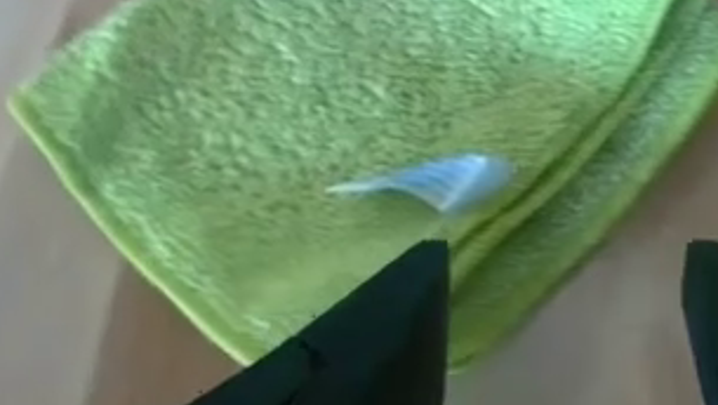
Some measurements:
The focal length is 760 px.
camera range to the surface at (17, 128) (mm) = 248
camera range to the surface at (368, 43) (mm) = 225
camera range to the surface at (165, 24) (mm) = 239
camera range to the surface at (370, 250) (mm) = 194
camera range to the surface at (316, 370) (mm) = 70
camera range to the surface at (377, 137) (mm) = 210
